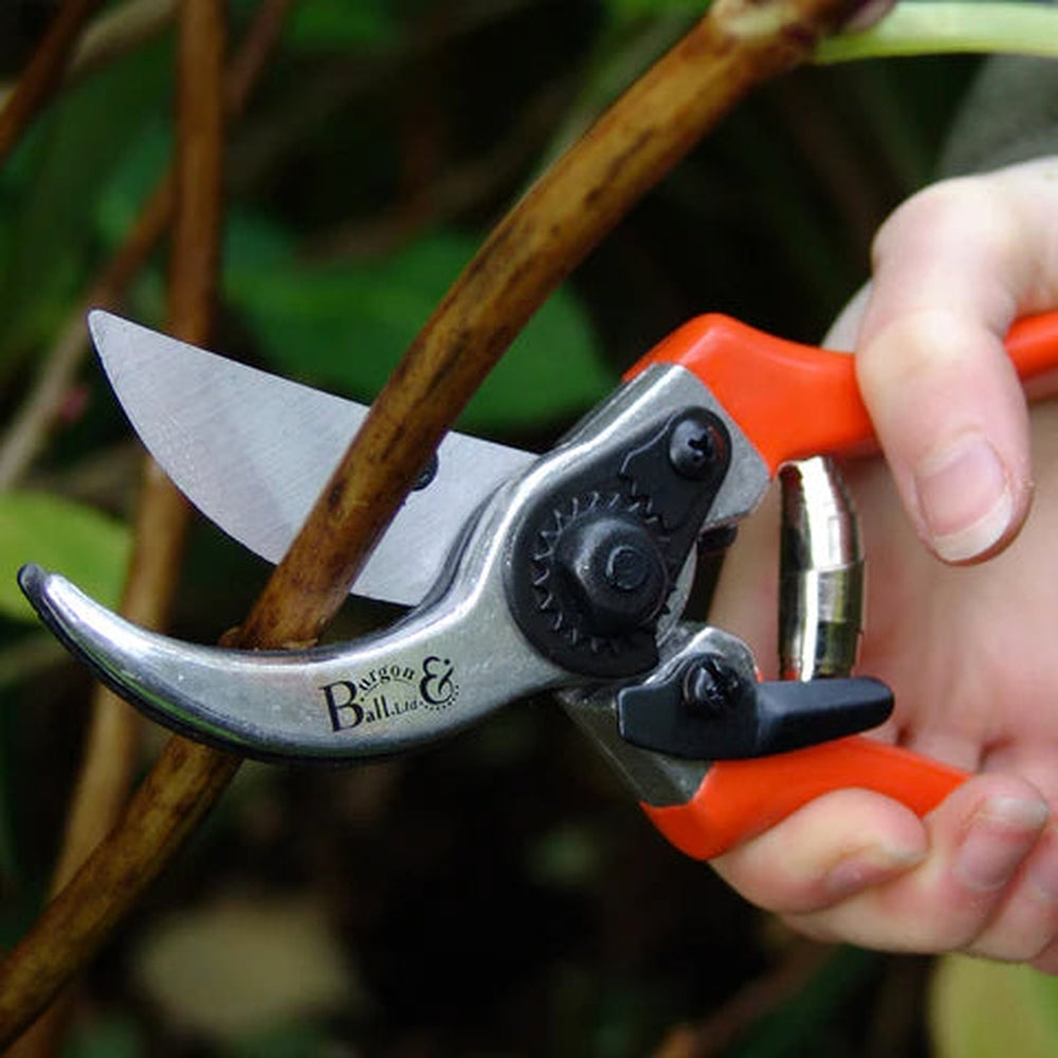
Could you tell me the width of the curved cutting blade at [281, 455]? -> around 0.9 in
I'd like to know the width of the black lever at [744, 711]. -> around 0.4 in
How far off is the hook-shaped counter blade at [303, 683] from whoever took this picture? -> around 14.6 in
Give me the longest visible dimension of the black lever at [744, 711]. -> around 1.5 in
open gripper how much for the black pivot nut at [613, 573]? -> around 0.7 in
